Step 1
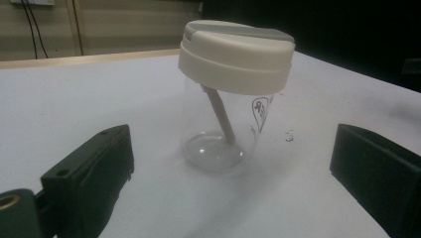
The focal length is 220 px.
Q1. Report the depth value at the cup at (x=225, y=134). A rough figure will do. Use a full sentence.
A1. In camera coordinates, the cup at (x=225, y=134) has a depth of 16cm.

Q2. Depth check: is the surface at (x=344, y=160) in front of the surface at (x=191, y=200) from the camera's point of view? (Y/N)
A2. Y.

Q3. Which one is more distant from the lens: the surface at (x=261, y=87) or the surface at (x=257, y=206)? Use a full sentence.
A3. Between the surface at (x=261, y=87) and the surface at (x=257, y=206), the one lying at greater depth is the surface at (x=257, y=206).

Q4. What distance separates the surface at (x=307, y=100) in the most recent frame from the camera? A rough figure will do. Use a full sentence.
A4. The camera is separated from the surface at (x=307, y=100) in the most recent frame by 36cm.

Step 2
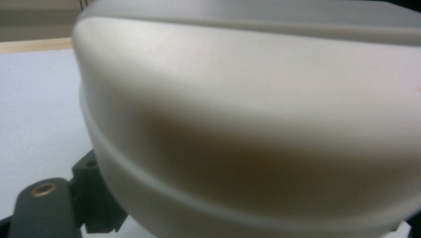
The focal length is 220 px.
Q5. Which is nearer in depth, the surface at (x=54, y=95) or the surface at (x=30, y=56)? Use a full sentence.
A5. Looking at the surface at (x=54, y=95) and the surface at (x=30, y=56), the camera sits closer to the surface at (x=54, y=95).

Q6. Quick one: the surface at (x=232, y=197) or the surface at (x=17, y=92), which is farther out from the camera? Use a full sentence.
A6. Of the two, the surface at (x=17, y=92) and the surface at (x=232, y=197), the farther is the surface at (x=17, y=92).

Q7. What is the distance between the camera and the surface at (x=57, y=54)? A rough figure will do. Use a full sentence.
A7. The z-distance from the camera to the surface at (x=57, y=54) is 26cm.

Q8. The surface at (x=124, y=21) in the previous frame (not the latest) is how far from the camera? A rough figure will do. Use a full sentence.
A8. The camera depth at the surface at (x=124, y=21) in the previous frame (not the latest) is 141cm.

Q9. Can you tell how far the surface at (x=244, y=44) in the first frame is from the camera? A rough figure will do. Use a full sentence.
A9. Along the camera's viewing axis, the surface at (x=244, y=44) in the first frame is 12cm out.

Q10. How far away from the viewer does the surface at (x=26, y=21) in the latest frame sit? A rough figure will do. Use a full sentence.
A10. Relative to the camera, the surface at (x=26, y=21) in the latest frame sits at a depth of 103cm.

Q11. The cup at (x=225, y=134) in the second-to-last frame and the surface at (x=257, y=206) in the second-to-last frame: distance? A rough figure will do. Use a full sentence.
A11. The 3D distance between the cup at (x=225, y=134) in the second-to-last frame and the surface at (x=257, y=206) in the second-to-last frame comes to 6cm.

